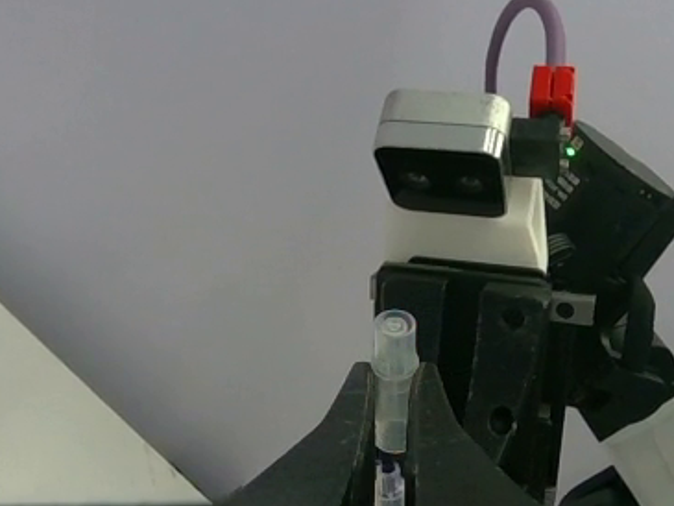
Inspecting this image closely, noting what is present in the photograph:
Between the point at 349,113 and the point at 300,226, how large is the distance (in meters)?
0.126

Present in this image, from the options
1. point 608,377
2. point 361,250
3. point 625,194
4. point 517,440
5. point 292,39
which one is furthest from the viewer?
point 361,250

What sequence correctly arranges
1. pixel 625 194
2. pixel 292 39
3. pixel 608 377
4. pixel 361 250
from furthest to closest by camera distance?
pixel 361 250 → pixel 292 39 → pixel 608 377 → pixel 625 194

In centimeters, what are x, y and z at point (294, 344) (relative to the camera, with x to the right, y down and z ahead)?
(-4.5, 10.0, 79.4)

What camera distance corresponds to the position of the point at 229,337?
2.616 ft

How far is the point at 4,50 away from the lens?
738 mm

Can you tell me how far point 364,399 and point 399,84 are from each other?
61.6 cm

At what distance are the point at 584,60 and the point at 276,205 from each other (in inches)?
13.27

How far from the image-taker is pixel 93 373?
32.24 inches

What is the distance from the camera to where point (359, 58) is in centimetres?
70.5

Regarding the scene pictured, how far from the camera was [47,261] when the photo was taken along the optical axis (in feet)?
2.591

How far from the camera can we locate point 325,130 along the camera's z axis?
728 millimetres

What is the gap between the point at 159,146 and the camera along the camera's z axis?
29.50 inches

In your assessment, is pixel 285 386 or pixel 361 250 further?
pixel 285 386

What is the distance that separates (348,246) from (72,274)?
29.0 cm

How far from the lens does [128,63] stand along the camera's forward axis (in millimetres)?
730

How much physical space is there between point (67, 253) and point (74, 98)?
6.24 inches

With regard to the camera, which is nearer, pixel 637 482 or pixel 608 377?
pixel 608 377

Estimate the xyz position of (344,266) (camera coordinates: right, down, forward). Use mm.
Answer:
(9, 15, 765)

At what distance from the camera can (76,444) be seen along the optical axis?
69.4cm

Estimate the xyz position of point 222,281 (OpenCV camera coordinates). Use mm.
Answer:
(-118, 31, 782)

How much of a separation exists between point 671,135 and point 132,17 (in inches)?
20.96

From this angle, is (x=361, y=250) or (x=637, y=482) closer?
(x=637, y=482)
